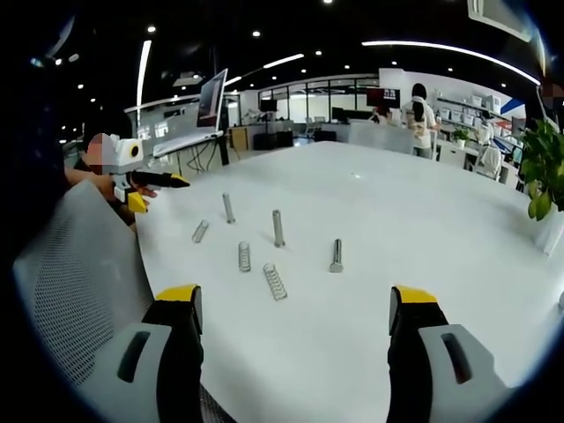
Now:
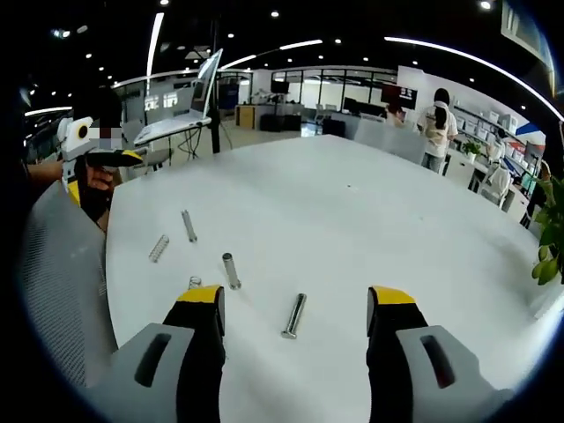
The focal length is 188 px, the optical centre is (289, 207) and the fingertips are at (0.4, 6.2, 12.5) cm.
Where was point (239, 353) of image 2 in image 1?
[294, 291]
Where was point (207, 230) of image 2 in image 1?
[242, 214]
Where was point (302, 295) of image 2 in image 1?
[338, 240]
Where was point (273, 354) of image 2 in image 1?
[326, 285]
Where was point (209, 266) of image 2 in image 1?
[251, 236]
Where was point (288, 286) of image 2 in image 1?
[324, 238]
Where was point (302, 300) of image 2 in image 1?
[339, 243]
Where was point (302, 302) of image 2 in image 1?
[339, 244]
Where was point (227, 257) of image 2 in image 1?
[275, 214]
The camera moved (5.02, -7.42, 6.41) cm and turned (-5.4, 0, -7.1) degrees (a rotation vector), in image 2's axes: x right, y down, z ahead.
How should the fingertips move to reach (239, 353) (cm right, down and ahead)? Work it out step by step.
Match in image 1: (294, 291)
Lens distortion: too large to triangulate
Depth by eye: about 14.6 cm
Right of the camera: about -5.3 cm
Down from the camera: about 15.2 cm
From the fingertips = (right, down, depth) - fingertips = (-5.3, 15.2, 14.6) - (0.4, 6.2, 12.5) = (-5.7, 9.0, 2.1) cm
Between the fingers? no
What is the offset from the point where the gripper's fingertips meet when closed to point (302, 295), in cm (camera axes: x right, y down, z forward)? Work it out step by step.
Match in image 1: (338, 240)
Lens distortion: too large to triangulate
Depth by eye: about 20.8 cm
Right of the camera: about 1.5 cm
Down from the camera: about 10.6 cm
From the fingertips = (right, down, depth) - fingertips = (1.5, 10.6, 20.8) - (0.4, 6.2, 12.5) = (1.1, 4.4, 8.3) cm
Between the fingers? no
